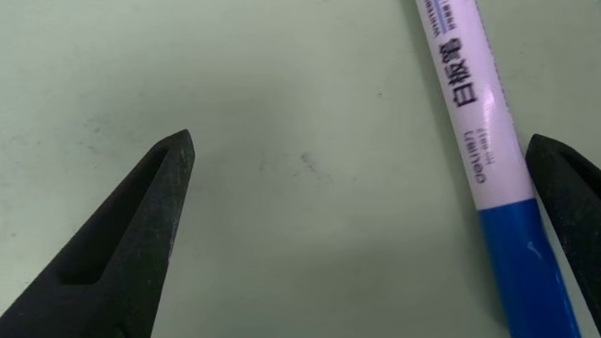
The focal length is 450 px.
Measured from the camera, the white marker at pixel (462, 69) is 4.8 inches away.
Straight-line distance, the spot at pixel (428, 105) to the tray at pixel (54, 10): 5.1 inches.
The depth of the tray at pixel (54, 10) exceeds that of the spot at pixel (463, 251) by 1.2 inches.
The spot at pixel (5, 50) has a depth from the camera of 6.2 inches.
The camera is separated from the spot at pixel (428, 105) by 5.2 inches.
